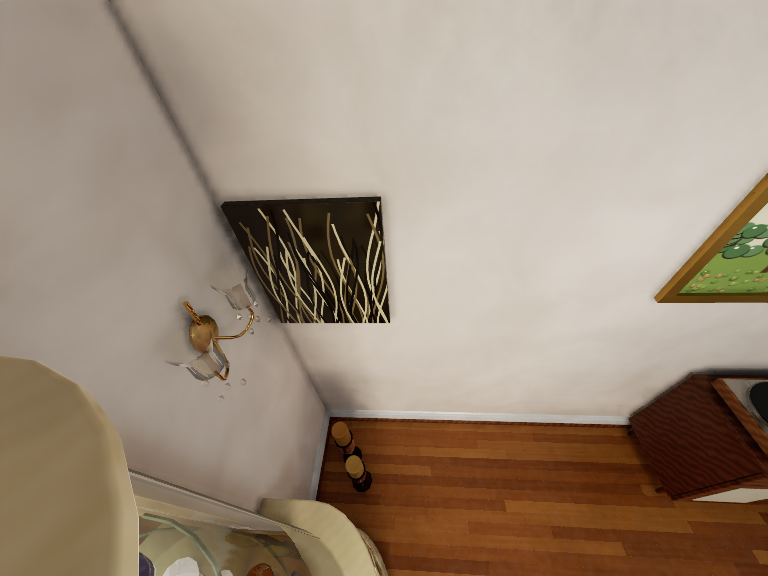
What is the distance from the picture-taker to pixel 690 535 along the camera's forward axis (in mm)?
1637

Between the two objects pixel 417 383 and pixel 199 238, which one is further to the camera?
pixel 417 383

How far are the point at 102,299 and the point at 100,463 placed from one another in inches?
20.02

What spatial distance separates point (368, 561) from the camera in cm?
103.4

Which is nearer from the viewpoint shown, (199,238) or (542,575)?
(199,238)

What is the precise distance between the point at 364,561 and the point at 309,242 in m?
1.15

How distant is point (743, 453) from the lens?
128.1 centimetres

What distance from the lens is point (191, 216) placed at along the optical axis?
815 millimetres

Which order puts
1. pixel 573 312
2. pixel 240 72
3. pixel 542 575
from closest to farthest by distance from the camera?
pixel 240 72
pixel 573 312
pixel 542 575

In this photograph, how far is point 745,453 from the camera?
4.178 feet

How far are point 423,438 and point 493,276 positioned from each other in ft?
4.91

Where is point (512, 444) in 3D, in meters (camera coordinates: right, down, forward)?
(0.896, 1.091, 2.011)

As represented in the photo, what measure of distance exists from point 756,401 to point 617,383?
48.9cm

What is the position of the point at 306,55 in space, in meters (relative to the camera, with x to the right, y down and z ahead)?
(-0.172, -0.516, 0.640)

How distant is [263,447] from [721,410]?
210.6cm

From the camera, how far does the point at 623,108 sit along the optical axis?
0.68 meters

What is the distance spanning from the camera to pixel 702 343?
1.33m

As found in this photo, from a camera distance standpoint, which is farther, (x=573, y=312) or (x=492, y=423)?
(x=492, y=423)

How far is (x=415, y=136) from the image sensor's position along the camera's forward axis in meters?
0.75

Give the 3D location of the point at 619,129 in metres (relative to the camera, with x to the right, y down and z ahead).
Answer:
(0.584, -0.393, 0.716)

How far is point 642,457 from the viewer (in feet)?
6.27

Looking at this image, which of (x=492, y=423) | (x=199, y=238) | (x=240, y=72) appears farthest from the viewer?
(x=492, y=423)

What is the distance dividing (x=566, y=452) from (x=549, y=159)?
2.04 meters
